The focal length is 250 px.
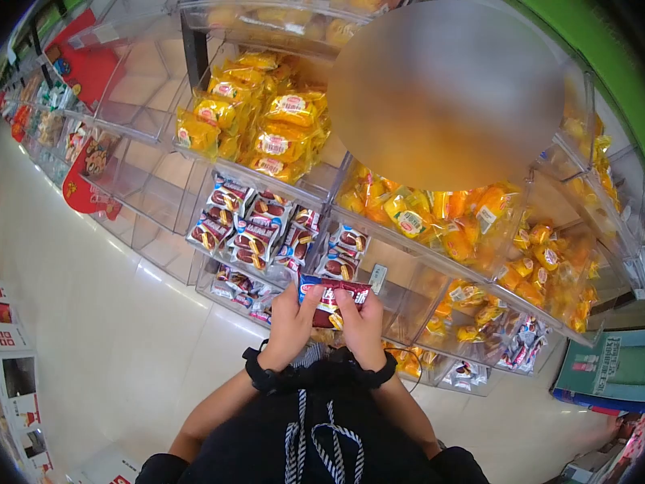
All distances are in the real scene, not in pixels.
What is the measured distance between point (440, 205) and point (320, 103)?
0.28 metres

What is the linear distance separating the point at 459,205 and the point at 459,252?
88mm

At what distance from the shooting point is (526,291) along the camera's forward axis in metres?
0.43

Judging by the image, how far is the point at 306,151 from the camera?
0.39 metres

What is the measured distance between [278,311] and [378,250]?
0.45 m

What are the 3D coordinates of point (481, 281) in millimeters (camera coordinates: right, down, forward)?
(267, 64, 352)

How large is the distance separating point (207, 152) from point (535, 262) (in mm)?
765

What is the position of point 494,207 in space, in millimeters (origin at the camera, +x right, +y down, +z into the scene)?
(298, -62, 352)

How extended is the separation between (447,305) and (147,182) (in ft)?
3.41

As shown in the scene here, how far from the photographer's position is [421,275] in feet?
2.18

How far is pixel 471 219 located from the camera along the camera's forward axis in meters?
0.42

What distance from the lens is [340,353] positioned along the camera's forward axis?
342 millimetres

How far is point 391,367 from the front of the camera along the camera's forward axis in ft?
0.97

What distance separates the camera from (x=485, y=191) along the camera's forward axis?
37.9cm

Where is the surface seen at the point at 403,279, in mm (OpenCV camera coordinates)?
(229, 107, 674)

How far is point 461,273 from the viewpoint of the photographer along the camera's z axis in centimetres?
35.4

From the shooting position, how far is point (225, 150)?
374 millimetres

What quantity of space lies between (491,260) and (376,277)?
31.8 cm
